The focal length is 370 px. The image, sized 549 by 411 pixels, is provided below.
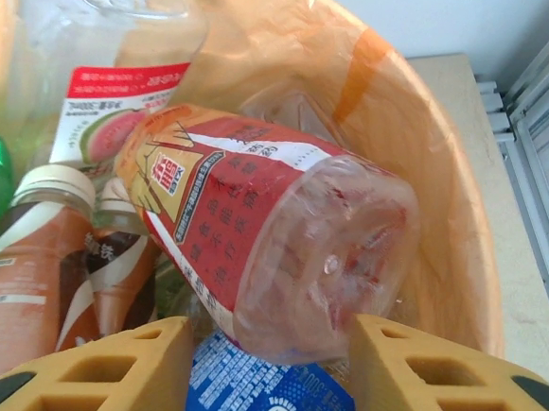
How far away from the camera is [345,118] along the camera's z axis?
0.552 ft

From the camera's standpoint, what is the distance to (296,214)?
8.5 centimetres

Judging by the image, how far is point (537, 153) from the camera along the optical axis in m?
0.461

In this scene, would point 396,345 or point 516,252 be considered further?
point 516,252

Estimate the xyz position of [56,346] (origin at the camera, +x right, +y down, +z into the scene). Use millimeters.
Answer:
(-69, 44, 117)

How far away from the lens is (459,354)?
2.80 inches

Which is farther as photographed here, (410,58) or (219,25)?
(410,58)

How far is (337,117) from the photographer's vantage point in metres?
0.171

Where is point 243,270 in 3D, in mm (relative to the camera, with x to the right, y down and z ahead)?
(-7, 15, 88)

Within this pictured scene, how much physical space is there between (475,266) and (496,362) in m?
0.035

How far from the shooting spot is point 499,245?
0.397 meters

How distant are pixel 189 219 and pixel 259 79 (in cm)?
10.7

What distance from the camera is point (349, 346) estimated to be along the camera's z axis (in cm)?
9.6

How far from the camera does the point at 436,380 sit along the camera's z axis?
0.240 feet

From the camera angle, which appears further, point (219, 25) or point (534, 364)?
point (534, 364)

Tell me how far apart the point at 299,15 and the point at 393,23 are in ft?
1.164

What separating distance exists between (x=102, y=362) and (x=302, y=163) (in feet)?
0.195

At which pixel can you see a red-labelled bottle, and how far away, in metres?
[254, 231], 0.087 metres
